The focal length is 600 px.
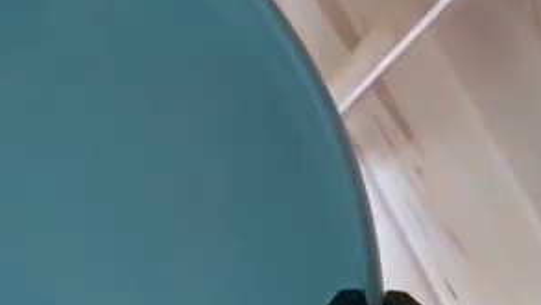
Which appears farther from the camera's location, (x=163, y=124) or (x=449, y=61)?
(x=449, y=61)

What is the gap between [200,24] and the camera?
0.399 ft

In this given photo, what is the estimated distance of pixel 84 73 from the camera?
0.135 metres

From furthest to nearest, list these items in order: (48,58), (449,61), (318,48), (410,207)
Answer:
(318,48), (410,207), (449,61), (48,58)

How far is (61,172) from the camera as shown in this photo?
0.140 meters

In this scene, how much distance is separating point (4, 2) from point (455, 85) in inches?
9.46

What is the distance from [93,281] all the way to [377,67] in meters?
0.256

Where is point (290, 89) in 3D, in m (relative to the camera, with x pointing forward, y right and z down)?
(0.112, 0.004, -0.011)

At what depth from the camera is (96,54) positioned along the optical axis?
0.133m

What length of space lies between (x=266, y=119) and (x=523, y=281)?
241mm

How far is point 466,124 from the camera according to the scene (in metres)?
0.319

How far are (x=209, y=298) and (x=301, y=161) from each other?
0.121 feet

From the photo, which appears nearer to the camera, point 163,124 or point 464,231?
point 163,124

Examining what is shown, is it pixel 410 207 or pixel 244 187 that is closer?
pixel 244 187

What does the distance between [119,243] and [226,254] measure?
27 mm

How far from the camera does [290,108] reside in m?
0.113

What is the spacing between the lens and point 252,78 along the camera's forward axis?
118mm

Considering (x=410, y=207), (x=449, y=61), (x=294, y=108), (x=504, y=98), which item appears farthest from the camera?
(x=410, y=207)

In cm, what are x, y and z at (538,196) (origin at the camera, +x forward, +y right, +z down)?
(29.0, 13.5, 2.2)

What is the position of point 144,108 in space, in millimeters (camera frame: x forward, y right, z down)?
(130, -26, -9)

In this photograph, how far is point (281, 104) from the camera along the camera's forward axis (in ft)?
0.375

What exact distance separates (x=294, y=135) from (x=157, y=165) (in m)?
0.033

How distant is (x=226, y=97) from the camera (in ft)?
0.398
